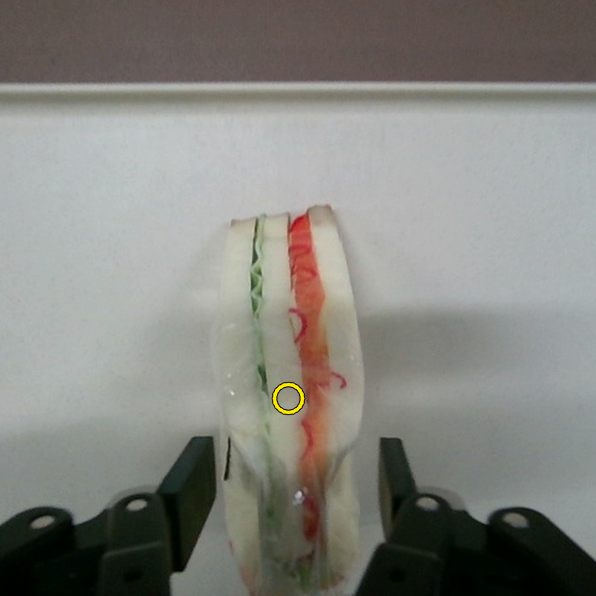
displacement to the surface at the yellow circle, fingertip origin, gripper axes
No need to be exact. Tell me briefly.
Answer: The fingertips need to go 0 centimeters to the left, 2 centimeters up and 0 centimeters back.
